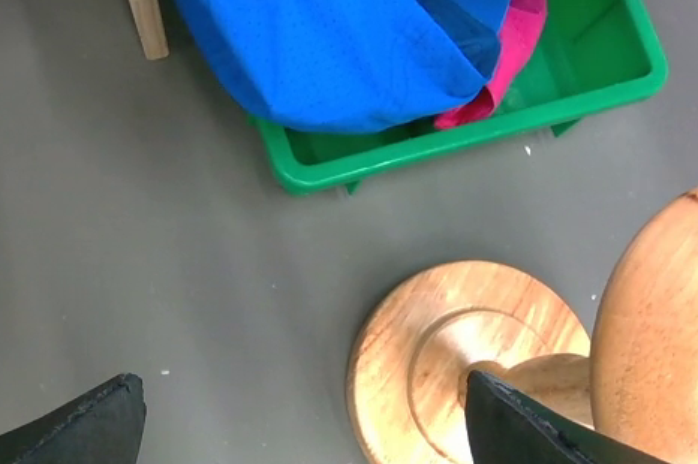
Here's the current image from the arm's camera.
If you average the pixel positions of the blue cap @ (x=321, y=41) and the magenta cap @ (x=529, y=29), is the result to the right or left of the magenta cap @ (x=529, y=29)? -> Left
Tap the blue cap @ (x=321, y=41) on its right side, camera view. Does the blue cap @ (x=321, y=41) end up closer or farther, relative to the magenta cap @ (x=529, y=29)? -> Farther
